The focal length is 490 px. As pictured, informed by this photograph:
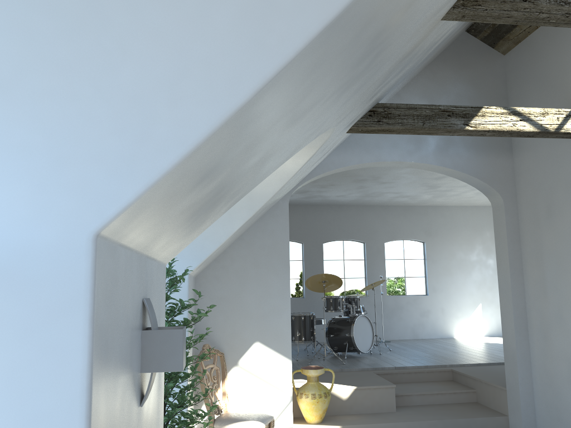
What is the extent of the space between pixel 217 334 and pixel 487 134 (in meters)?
3.35

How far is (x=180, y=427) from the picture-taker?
3.27 meters

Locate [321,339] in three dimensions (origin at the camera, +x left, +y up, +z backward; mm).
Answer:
(-760, -2658, -10453)

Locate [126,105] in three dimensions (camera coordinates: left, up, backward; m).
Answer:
(0.31, 0.21, -0.97)

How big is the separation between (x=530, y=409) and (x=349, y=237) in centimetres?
574

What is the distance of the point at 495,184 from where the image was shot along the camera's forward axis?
5.87 meters

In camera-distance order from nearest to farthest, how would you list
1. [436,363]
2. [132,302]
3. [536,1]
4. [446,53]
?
[132,302], [536,1], [446,53], [436,363]

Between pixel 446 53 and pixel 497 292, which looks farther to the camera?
pixel 497 292

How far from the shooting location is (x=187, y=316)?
4047mm

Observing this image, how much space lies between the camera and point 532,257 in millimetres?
5596

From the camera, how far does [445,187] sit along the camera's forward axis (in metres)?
9.12

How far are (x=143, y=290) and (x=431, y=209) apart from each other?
10353mm

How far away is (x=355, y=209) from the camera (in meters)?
11.0

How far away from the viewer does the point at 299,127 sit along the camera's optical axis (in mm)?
1903

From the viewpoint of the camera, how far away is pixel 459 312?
10.9 meters

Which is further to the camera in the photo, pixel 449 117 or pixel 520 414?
pixel 520 414

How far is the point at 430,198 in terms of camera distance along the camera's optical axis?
1029cm

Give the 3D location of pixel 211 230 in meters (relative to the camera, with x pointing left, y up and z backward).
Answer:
(0.62, -0.14, -4.11)

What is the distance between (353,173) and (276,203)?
2.69 metres

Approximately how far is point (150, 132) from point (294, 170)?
294 centimetres

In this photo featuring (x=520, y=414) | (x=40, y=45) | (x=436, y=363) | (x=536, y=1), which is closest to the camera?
(x=40, y=45)

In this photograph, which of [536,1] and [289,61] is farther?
[536,1]

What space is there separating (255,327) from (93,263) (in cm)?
445
